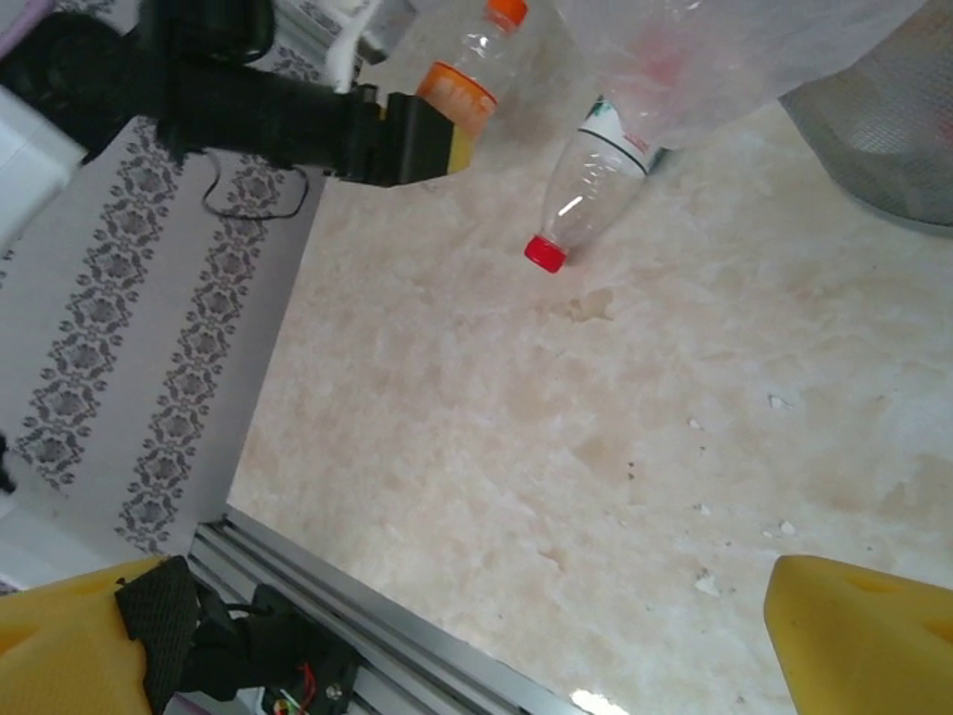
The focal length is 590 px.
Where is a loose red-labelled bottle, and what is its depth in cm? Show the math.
Position in the image: (588, 176)
Opposite edges: (554, 170), (620, 215)
Apparent span = √((620 - 554)² + (215 - 170)²) = 80 px
Physical span ≈ 6.4 cm
Depth = focal length × physical span / apparent span = 590 × 6.4 / 80 = 47.2 cm
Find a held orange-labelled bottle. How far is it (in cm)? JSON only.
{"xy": [454, 93], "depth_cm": 42.6}
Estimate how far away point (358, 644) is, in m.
0.54
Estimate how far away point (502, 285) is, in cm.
53.8
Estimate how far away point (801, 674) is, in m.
0.09
